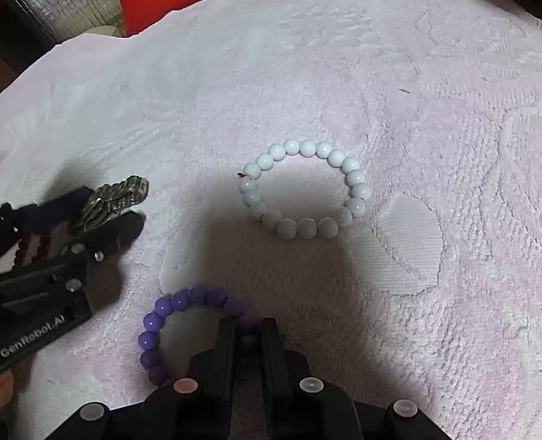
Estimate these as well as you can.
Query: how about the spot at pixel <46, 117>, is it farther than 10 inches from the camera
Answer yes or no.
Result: yes
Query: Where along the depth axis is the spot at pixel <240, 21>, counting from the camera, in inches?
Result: About 11.4 inches.
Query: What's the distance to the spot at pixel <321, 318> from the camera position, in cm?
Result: It's 11.9 centimetres away.
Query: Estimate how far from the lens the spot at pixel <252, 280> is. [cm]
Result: Roughly 13.6 centimetres from the viewpoint.
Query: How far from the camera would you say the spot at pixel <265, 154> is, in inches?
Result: It's about 6.6 inches away.
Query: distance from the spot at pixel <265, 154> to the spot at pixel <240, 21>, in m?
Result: It comes to 0.224 metres.
